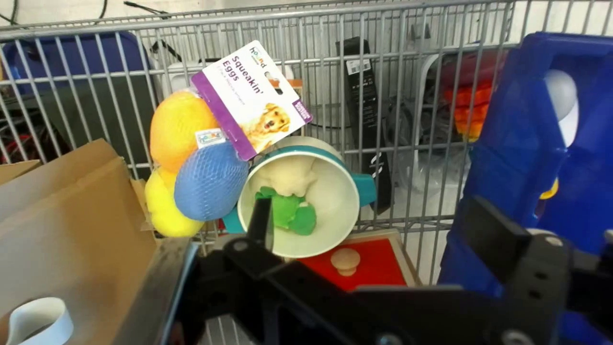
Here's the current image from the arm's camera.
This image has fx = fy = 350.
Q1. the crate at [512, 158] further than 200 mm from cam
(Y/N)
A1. Y

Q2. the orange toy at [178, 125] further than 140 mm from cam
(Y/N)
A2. Y

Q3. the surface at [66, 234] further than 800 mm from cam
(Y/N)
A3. N

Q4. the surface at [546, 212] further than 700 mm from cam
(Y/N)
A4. N

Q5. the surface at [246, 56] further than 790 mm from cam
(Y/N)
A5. N

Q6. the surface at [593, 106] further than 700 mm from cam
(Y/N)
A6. N

